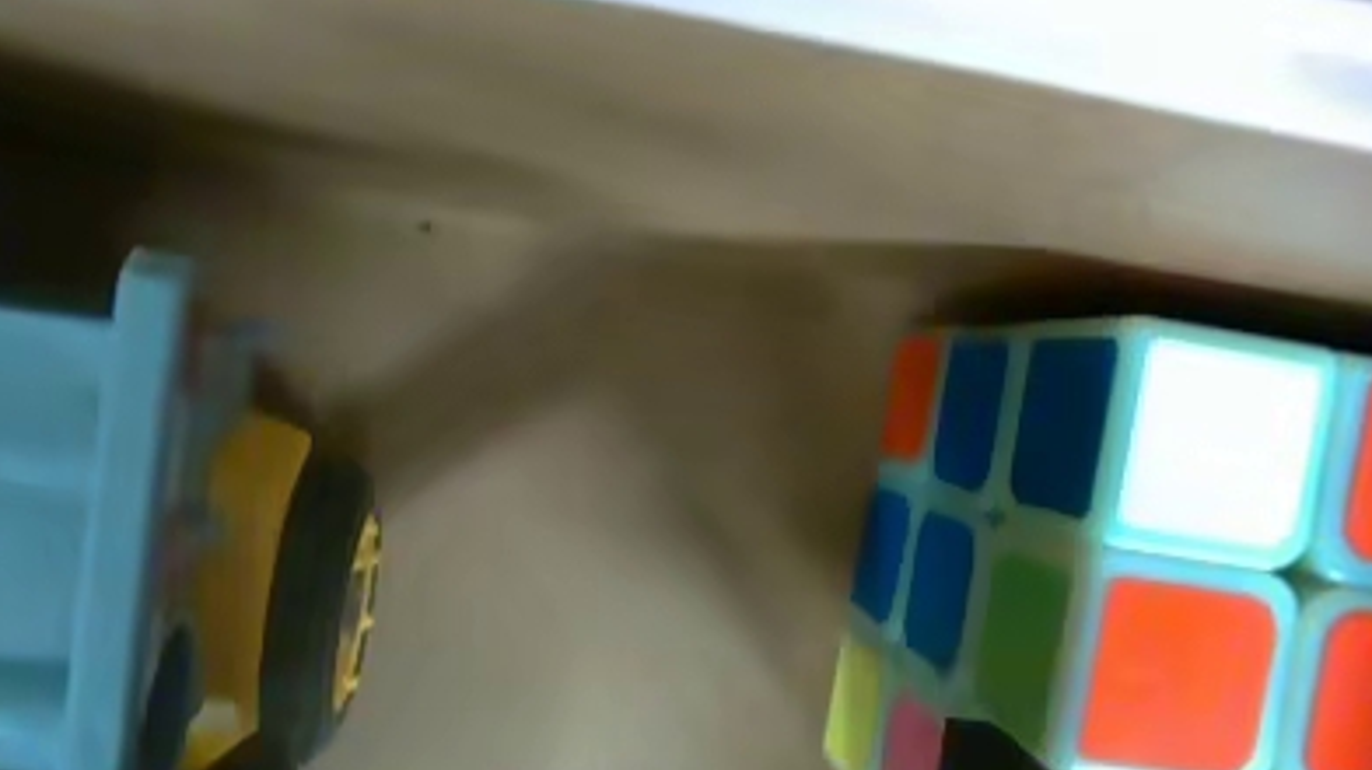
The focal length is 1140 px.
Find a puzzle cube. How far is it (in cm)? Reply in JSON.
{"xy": [1170, 418], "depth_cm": 9.3}
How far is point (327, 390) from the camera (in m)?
0.147
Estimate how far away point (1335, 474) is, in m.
0.093
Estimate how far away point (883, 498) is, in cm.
14.6
